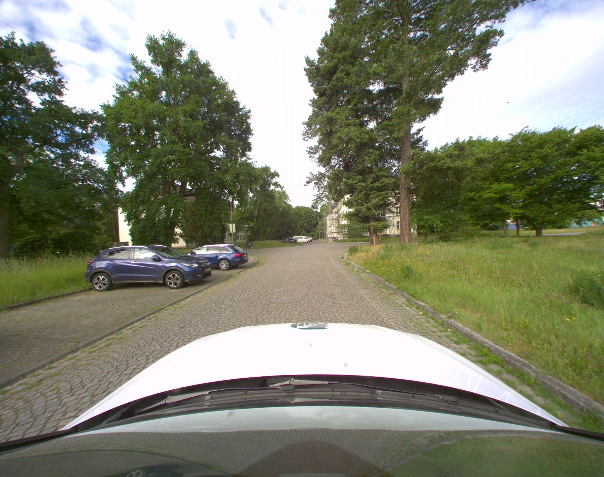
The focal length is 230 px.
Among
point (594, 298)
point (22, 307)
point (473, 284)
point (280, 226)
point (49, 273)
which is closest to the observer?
point (594, 298)

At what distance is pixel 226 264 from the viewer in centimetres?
1268

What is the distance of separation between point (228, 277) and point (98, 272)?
14.9ft

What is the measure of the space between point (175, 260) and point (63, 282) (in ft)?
13.5

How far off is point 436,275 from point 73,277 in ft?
41.0

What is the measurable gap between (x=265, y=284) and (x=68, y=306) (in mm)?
5430

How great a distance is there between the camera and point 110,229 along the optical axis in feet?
187

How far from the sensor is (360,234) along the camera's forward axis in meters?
48.0

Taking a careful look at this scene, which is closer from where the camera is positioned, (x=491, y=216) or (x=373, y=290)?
(x=373, y=290)

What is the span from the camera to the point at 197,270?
832cm

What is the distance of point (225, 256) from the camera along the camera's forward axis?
12.7 metres

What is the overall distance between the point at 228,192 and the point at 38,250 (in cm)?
2289

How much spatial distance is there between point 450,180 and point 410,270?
1360 centimetres

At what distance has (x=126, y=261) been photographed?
26.6ft

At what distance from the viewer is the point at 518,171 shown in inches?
855

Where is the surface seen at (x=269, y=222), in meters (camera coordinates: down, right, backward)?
(-4.06, -9.98, -62.25)

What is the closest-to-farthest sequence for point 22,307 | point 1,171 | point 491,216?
point 22,307 → point 1,171 → point 491,216

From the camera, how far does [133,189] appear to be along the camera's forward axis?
97.2 ft

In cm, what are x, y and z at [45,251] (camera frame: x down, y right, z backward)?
(163, -3024, -2617)

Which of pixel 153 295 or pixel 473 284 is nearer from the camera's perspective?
pixel 473 284

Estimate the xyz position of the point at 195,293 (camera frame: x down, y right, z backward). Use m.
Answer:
(1.83, -3.64, -7.43)

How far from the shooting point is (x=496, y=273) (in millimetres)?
6246

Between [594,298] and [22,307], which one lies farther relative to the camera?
[22,307]
